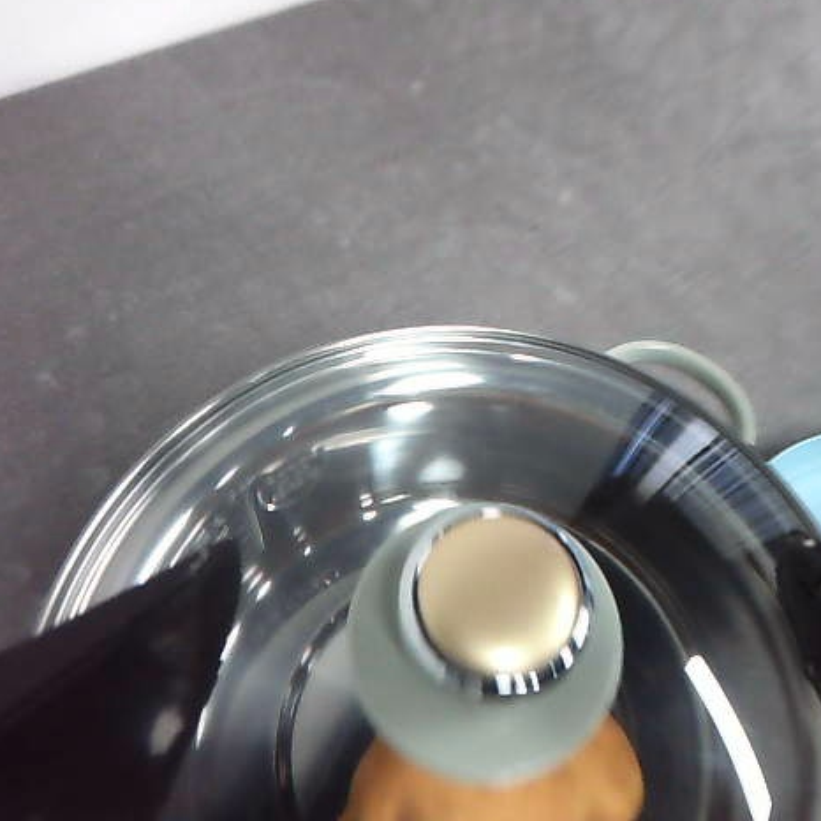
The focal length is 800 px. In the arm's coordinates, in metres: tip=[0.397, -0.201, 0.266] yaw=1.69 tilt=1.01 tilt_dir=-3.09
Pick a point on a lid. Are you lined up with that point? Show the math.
Lid: at (372, 450)
Going straight down, the gripper lands at: (488, 678)
Gap right in the picture ≈ -0.039 m
Gap up in the picture ≈ 0.103 m
Picture right, in the arm's axes = (cos(yaw), sin(yaw)) = (cos(1.69), sin(1.69)) = (-0.119, 0.993)
Picture up, in the arm's axes = (-sin(yaw), cos(yaw)) = (-0.993, -0.119)
Move = gap right × picture right + gap up × picture up = -0.039 × (-0.119, 0.993) + 0.103 × (-0.993, -0.119) = (-0.098, -0.051) m
Goal = tip + move = (0.397, -0.201) + (-0.098, -0.051) = (0.299, -0.252) m
Distance to move = √((-0.098)² + (-0.051)²) = 0.110 m
Lined up (within 0.02 m)? 0.110 ≥ 0.02, so no
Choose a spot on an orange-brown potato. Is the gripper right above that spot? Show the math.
Orange-brown potato: at (596, 786)
Going straight down, the gripper lands at: (488, 678)
Gap right in the picture ≈ 0.040 m
Gap up in the picture ≈ -0.004 m
Picture right, in the arm's axes = (cos(yaw), sin(yaw)) = (cos(1.69), sin(1.69)) = (-0.119, 0.993)
Picture up, in the arm's axes = (-sin(yaw), cos(yaw)) = (-0.993, -0.119)
Move = gap right × picture right + gap up × picture up = 0.040 × (-0.119, 0.993) + (-0.004) × (-0.993, -0.119) = (-0.001, 0.040) m
Goal = tip + move = (0.397, -0.201) + (-0.001, 0.040) = (0.396, -0.161) m
Distance to move = √((-0.001)² + 0.040²) = 0.040 m
Lined up (within 0.02 m)? 0.040 ≥ 0.02, so no
